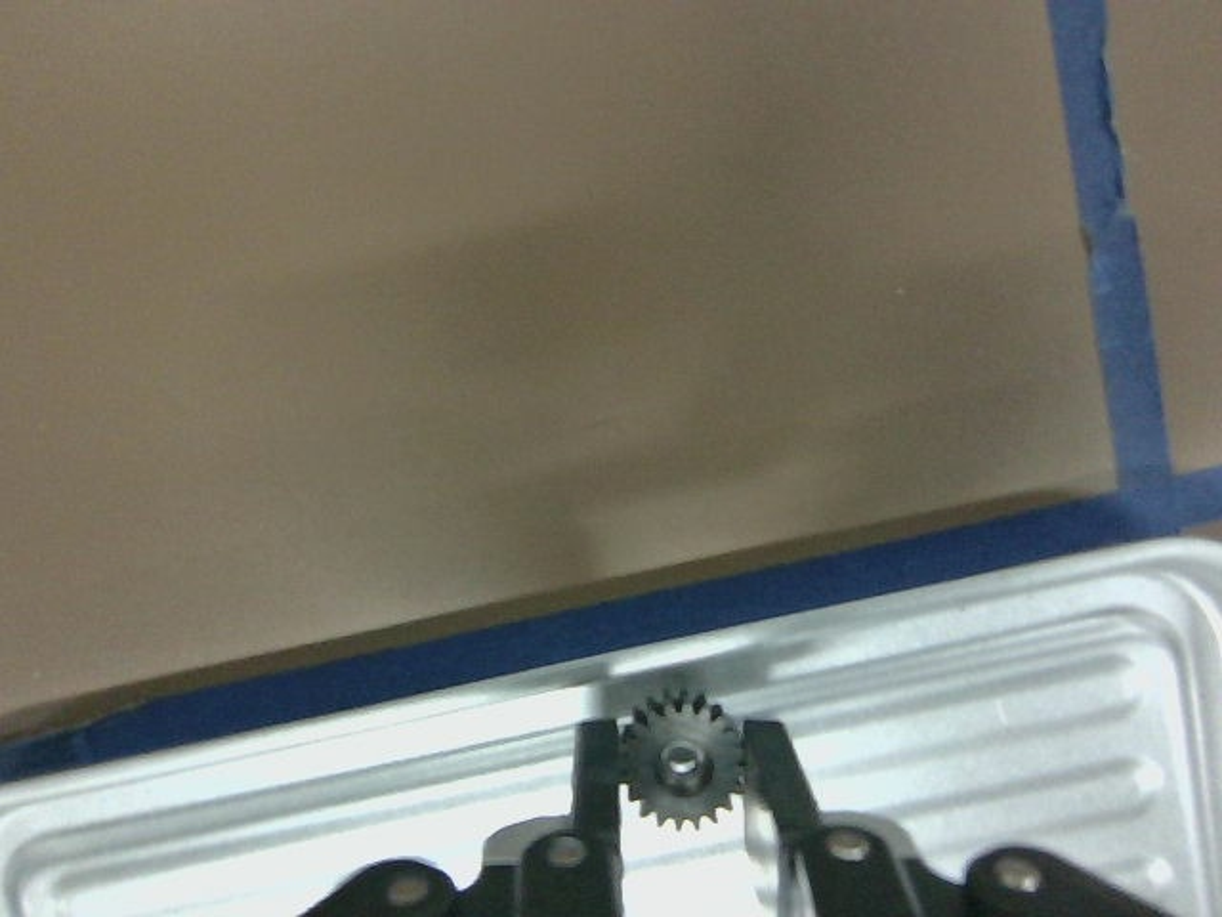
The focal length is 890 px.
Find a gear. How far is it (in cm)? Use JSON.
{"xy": [680, 744], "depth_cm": 14.7}
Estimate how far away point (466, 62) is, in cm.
15.2
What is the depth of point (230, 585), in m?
0.163
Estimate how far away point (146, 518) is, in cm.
16.1
